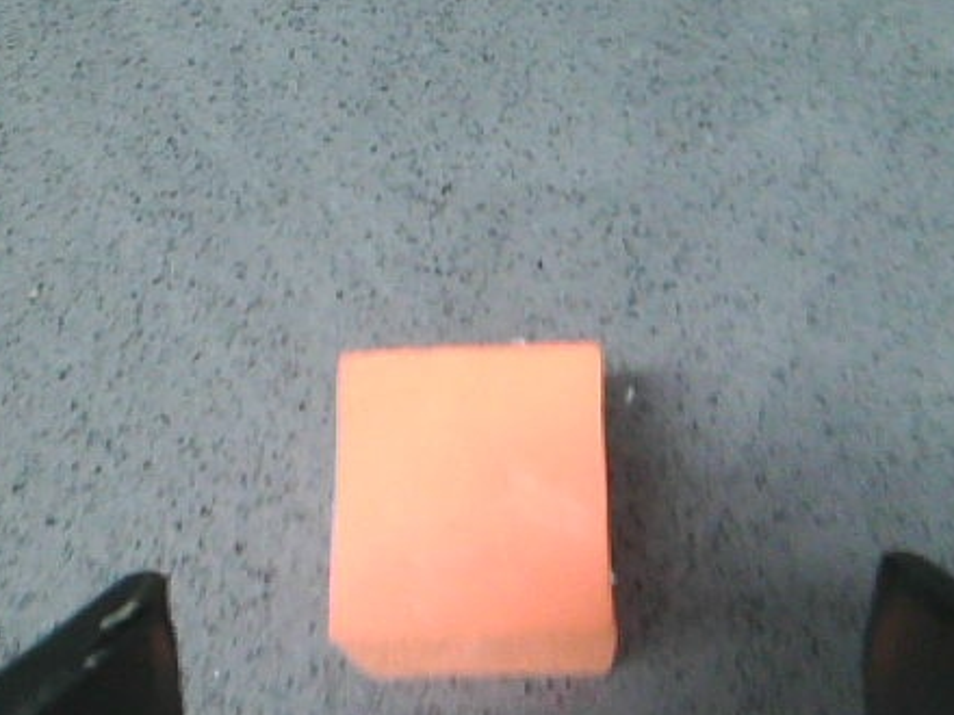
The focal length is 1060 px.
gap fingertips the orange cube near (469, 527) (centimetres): 11
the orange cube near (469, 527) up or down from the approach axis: down
